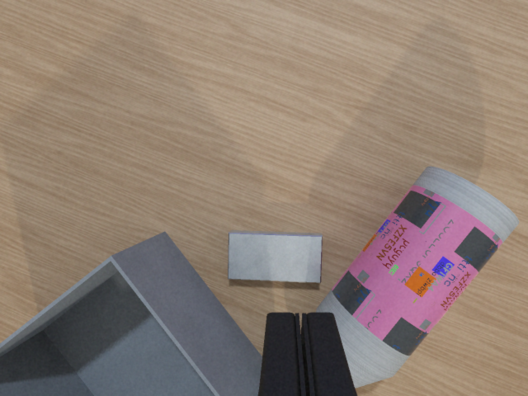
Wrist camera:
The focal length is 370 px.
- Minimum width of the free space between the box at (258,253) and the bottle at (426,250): 0.009 m
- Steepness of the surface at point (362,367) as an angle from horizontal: 27 deg
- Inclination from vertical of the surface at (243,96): 90 deg
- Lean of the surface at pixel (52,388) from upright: 0 deg
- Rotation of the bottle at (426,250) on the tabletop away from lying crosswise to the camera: 54 deg
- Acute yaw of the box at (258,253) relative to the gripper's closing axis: 2 deg
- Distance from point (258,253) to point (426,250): 0.112 m
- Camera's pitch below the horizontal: 85 deg
